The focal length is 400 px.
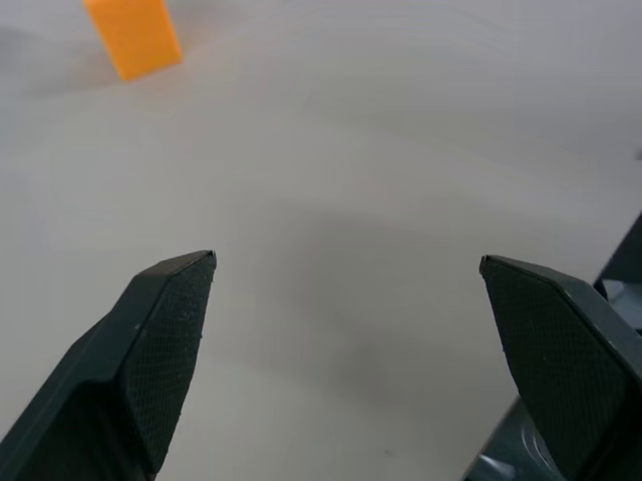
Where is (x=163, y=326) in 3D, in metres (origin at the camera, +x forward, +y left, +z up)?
(0.068, 0.027, -0.015)

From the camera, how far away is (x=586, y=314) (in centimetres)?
6.6

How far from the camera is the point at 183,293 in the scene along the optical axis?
79mm

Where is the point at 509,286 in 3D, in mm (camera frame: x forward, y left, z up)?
(88, -42, -10)

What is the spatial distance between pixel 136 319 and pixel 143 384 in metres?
0.010

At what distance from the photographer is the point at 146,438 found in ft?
0.205

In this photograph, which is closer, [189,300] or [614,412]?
[614,412]

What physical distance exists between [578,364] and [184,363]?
0.071m

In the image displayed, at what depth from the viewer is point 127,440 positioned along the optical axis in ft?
0.201

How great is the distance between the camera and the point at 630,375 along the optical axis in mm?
56

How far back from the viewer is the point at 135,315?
6.5cm

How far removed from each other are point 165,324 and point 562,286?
7.3 centimetres

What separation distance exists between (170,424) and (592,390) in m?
0.072

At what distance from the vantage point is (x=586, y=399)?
6.4cm

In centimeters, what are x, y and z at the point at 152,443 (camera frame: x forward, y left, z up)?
(6.5, 2.8, -3.3)

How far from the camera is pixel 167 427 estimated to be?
7.1 cm

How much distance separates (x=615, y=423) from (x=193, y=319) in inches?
3.03

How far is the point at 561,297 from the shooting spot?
0.070m

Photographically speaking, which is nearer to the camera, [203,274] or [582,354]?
[582,354]

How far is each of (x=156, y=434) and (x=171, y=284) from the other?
1.02 inches

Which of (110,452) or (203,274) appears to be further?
(203,274)
